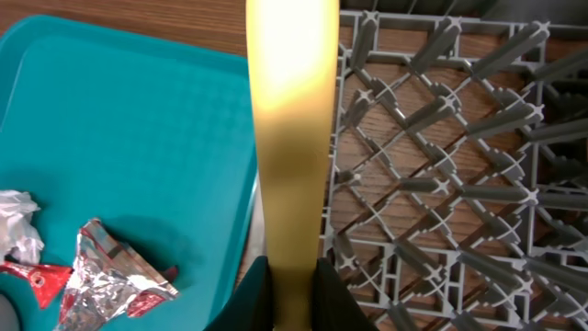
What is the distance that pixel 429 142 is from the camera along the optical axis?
0.849ft

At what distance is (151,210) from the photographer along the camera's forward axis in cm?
29.4

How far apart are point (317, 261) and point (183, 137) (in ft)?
0.808

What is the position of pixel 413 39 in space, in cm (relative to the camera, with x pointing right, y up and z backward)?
(11.2, 11.4, -27.1)

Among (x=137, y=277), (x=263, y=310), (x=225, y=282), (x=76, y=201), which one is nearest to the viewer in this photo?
(x=263, y=310)

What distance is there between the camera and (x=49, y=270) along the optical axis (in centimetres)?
28.6

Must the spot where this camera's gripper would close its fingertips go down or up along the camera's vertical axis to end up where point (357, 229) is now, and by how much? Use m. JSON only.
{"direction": "down", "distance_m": 0.024}

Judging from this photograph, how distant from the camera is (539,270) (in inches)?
9.54

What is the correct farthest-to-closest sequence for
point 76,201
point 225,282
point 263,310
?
point 76,201 → point 225,282 → point 263,310

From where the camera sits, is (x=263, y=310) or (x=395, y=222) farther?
(x=395, y=222)

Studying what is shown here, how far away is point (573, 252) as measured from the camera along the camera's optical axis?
24.3 centimetres

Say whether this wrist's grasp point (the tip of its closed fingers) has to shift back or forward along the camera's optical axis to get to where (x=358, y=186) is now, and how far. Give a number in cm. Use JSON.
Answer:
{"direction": "forward", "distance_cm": 17.7}

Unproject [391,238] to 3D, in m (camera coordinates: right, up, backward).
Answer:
(0.088, -0.065, -0.262)

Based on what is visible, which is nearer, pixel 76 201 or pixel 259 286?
pixel 259 286

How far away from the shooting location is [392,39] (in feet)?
0.894

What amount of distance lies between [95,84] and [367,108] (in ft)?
0.913

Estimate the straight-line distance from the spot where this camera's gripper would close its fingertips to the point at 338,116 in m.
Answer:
0.195

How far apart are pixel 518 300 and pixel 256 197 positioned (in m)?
0.240

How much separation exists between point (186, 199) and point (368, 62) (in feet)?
0.717

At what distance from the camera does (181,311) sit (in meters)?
0.284

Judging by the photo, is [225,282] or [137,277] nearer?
[137,277]

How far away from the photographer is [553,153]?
0.252 m

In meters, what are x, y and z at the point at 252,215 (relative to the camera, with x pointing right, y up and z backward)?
(-0.037, -0.048, -0.281)

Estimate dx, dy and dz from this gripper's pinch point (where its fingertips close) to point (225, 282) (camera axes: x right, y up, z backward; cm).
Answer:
(-6.1, -7.6, -18.5)

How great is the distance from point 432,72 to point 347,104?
3.25 inches

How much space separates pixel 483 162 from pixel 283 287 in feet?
0.824

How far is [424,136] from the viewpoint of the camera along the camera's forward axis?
270 millimetres
